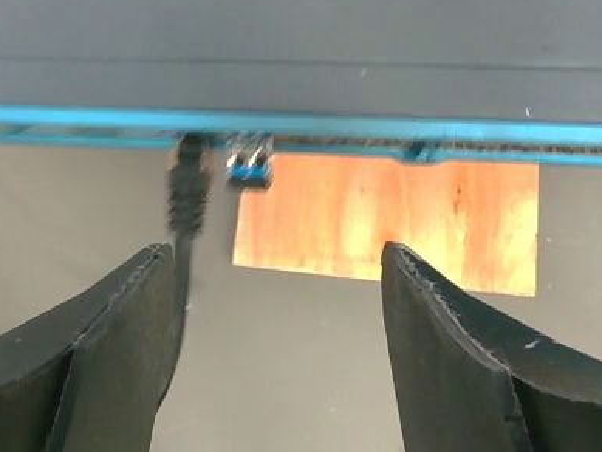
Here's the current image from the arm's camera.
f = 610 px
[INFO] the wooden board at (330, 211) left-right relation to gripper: right
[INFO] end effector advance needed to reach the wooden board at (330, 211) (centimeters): 19.8
